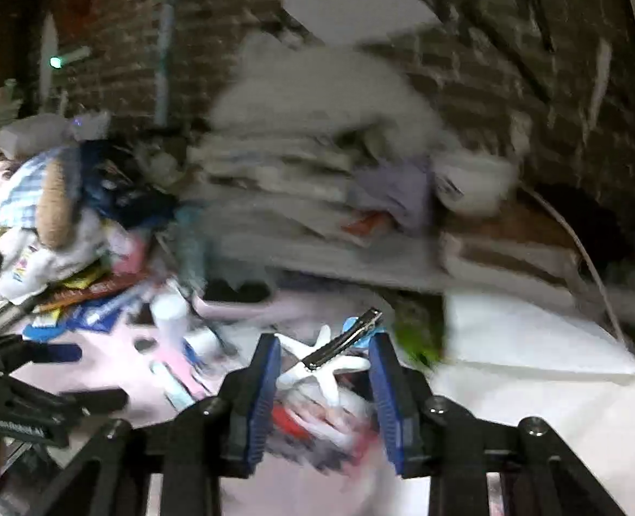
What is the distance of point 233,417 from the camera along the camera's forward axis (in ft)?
0.252

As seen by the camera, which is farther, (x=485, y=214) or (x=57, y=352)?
(x=485, y=214)

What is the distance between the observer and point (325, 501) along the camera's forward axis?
211 mm

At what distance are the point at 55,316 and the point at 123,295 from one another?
0.104 m

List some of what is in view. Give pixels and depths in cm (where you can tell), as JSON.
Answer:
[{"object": "white paper bag", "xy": [570, 409], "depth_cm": 16.7}, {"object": "white starfish hair clip", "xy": [320, 363]}]

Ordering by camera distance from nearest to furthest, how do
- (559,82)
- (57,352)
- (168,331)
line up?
(57,352) < (168,331) < (559,82)

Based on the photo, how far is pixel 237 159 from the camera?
423mm

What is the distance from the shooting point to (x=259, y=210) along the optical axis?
1.385ft

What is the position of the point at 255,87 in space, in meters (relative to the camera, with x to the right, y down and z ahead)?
(-0.102, -0.277, 0.483)

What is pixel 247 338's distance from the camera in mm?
370

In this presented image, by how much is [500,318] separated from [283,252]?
0.257 meters

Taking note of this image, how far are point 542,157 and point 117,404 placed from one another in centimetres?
73.9

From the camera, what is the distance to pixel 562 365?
156 millimetres

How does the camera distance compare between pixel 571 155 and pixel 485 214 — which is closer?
pixel 485 214

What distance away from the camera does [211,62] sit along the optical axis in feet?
2.227

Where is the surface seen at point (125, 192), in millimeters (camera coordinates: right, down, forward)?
(-258, -88, 386)

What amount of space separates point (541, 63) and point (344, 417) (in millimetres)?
681

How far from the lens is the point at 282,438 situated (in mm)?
262
